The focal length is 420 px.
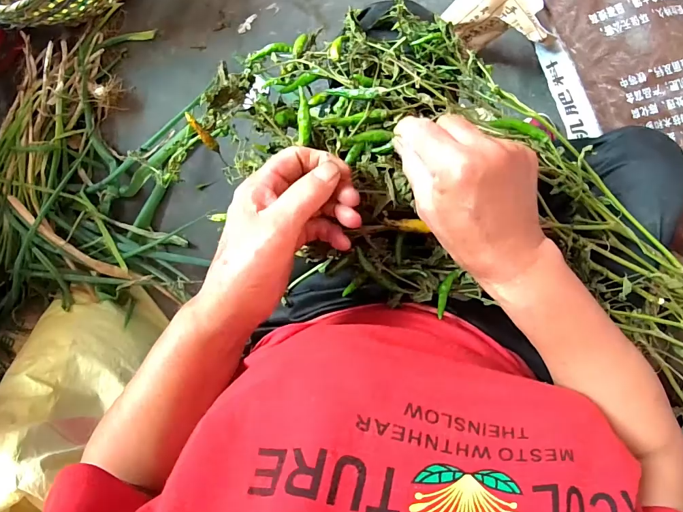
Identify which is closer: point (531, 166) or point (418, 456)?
point (418, 456)

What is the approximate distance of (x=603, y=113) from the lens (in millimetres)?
534

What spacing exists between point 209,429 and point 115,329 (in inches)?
23.75

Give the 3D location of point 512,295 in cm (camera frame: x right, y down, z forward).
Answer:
(10.3, 2.3, 23.9)

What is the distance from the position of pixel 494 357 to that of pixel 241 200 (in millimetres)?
213

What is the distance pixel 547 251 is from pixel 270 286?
6.77 inches

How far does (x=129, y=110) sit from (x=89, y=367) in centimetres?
50.7

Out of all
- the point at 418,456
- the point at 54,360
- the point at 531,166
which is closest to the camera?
the point at 418,456

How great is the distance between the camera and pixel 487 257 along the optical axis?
0.23 m

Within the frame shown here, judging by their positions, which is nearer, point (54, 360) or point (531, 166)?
point (531, 166)

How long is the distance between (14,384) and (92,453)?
0.43 metres

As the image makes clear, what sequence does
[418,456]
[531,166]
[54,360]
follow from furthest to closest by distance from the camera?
1. [54,360]
2. [531,166]
3. [418,456]

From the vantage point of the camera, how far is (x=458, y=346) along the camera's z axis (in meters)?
0.28

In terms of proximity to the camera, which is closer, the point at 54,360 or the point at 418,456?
the point at 418,456

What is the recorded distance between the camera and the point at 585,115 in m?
0.57

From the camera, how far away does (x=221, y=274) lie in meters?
0.24

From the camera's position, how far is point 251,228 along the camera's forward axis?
23.9 centimetres

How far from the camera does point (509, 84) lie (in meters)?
0.72

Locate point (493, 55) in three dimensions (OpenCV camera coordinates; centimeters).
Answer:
(29.8, -39.3, 71.5)

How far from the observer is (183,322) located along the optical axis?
24.9cm

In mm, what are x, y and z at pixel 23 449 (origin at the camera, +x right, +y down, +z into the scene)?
(-382, 230, 355)

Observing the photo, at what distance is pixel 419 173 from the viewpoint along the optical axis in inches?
9.80

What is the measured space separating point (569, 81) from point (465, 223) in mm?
526
